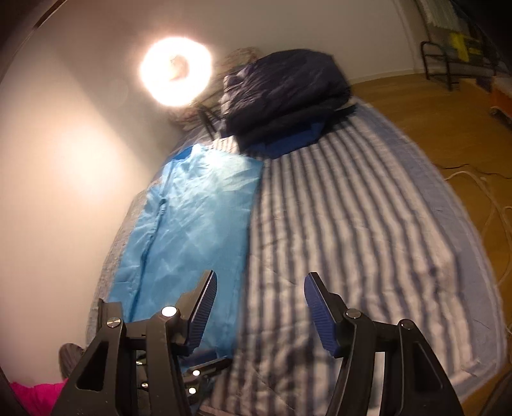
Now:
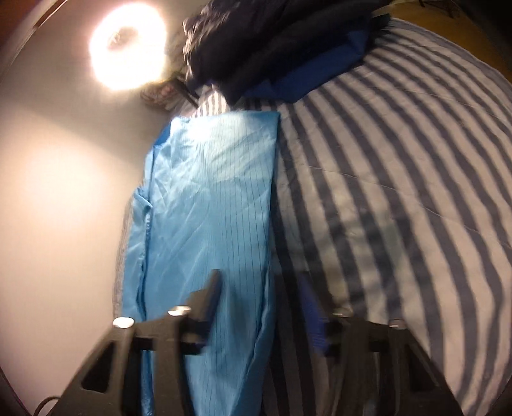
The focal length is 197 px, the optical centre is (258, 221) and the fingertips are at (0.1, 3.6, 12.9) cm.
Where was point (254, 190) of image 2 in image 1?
[244, 198]
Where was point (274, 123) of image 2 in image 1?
[260, 167]
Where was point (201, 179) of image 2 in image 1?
[210, 189]
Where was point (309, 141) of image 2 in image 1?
[273, 181]
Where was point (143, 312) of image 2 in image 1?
[144, 266]
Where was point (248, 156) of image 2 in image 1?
[244, 182]
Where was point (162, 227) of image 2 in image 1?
[175, 214]
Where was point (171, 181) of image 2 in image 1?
[186, 187]
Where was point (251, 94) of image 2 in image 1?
[252, 148]
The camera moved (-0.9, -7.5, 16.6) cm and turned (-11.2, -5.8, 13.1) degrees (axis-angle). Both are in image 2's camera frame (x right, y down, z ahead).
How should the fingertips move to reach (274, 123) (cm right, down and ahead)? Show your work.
Match in image 1: (260, 167)
Lens distortion: too large to triangulate
Estimated depth ≈ 18.6 cm
Right of the camera ≈ 1.7 cm
Down from the camera ≈ -10.2 cm
From the fingertips = (right, down, depth) − fingertips = (1.7, -10.2, 18.6) − (0.1, 3.6, 12.9) = (1.6, -13.8, 5.7) cm
Would the fingertips close on that exact spot? no
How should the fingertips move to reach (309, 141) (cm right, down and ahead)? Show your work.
Match in image 1: (273, 181)
Lens distortion: too large to triangulate
Estimated depth ≈ 16.1 cm
Right of the camera ≈ 4.6 cm
Down from the camera ≈ -7.1 cm
From the fingertips = (right, down, depth) − fingertips = (4.6, -7.1, 16.1) − (0.1, 3.6, 12.9) = (4.5, -10.7, 3.2) cm
Would the fingertips close on that exact spot? no
